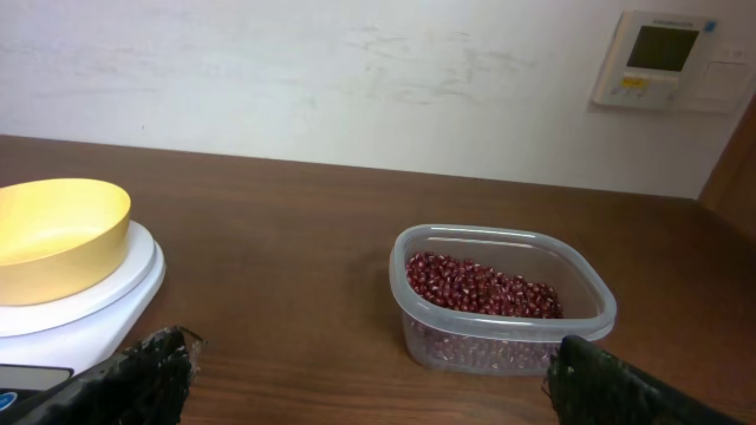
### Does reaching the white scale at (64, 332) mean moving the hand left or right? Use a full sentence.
To center on the white scale at (64, 332), the arm must translate left.

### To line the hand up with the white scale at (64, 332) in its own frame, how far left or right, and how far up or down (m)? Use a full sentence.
The in-plane displacement from the gripper axis to the white scale at (64, 332) amounts to 0.218 m to the left and 0.116 m down.

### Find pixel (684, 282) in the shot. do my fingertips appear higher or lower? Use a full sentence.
The fingertips are lower in the shot.

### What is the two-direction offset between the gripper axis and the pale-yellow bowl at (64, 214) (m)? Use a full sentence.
The sideways and vertical offset from the gripper's axis to the pale-yellow bowl at (64, 214) is 0.271 m to the left and 0.067 m down.

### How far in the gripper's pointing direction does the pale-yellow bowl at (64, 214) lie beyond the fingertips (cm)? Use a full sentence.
Along the gripper's pointing direction, the pale-yellow bowl at (64, 214) lies ahead of the fingertips by 22.5 cm.

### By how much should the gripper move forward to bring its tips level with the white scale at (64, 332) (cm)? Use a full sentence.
The fingertips would draw even with the white scale at (64, 332) after a forward move of 13.3 cm.

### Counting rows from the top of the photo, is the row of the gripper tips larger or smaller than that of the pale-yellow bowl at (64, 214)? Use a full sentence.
The row number is larger for the gripper tips.

